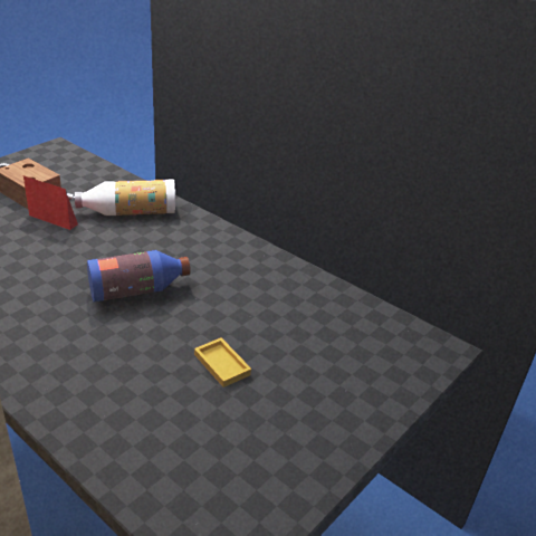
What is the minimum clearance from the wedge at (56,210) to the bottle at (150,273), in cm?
approx. 18.2cm
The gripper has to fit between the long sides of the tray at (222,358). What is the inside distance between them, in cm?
approx. 3.7cm
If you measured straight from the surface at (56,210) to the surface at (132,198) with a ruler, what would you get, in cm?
approx. 14.0cm
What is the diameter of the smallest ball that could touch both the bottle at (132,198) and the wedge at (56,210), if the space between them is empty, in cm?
approx. 2.2cm
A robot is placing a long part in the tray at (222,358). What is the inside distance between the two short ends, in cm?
approx. 6.6cm
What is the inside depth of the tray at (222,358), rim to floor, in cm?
approx. 0.8cm
